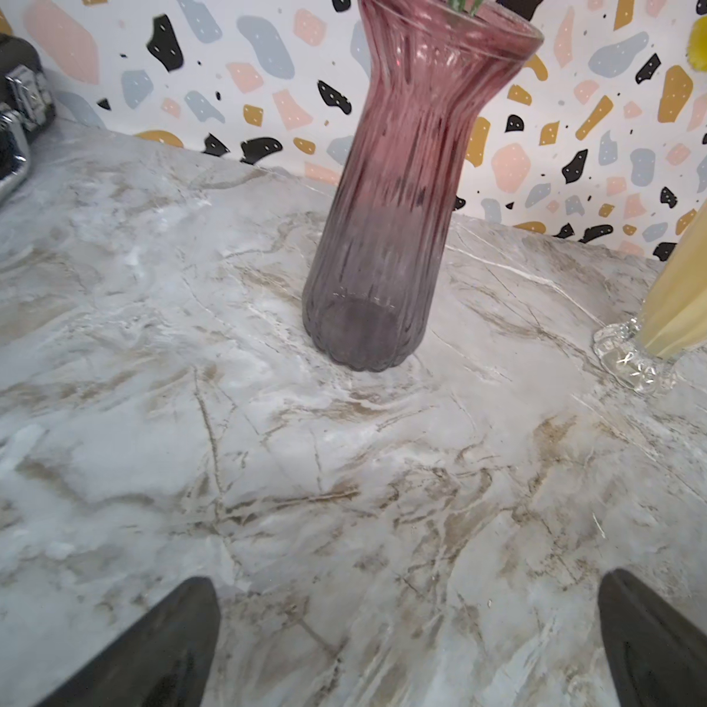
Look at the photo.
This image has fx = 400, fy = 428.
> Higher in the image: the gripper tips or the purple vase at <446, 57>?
The purple vase at <446, 57> is higher in the image.
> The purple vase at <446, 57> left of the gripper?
Nope.
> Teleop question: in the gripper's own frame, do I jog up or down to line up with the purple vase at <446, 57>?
Shift up.
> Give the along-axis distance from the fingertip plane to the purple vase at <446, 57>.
Around 15.9 cm to go.
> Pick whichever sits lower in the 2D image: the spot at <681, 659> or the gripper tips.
In the 2D image, the spot at <681, 659> appears lower than the gripper tips.
